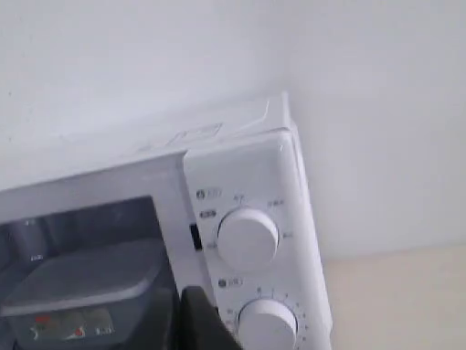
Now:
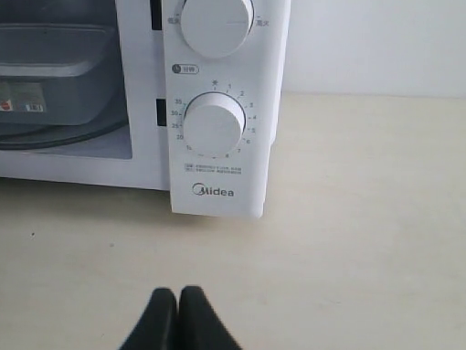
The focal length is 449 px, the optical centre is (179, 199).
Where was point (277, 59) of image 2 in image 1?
[310, 261]
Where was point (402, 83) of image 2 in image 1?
[450, 236]
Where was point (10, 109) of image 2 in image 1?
[83, 335]
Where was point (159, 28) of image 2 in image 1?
[201, 250]
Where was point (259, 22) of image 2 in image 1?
[285, 234]
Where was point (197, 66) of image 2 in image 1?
[240, 277]
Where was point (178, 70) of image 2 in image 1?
[224, 285]
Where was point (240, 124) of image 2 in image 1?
[292, 326]
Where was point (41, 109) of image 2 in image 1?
[109, 330]
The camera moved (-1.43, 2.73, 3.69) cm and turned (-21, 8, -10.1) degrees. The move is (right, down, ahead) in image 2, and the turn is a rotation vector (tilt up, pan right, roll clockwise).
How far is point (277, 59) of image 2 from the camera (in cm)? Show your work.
In image 1: (310, 261)
Lens distortion: small
With the camera's turn undone = (310, 261) rotated by (21, -8, 10.1) degrees = (247, 112)
Disparity in y = 112 - 59 = 53 px
Pixels from centre = 112 - 199 = -87 px
Depth = (focal length × move down - pixels from centre × move ahead) / disparity = (449 × 2.73 - (-87) × 3.69) / 53 = (1225.77 - (-321.03)) / 53 = 1546.8 / 53 = 29.2 cm
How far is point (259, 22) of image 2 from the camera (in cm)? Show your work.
In image 1: (285, 234)
Lens distortion: small
With the camera's turn undone = (285, 234) rotated by (21, -8, 10.1) degrees = (229, 80)
Disparity in y = 80 - 22 = 58 px
Pixels from centre = 80 - 199 = -119 px
Depth = (focal length × move down - pixels from centre × move ahead) / disparity = (449 × 2.73 - (-119) × 3.69) / 58 = (1225.77 - (-439.11)) / 58 = 1664.88 / 58 = 28.7 cm
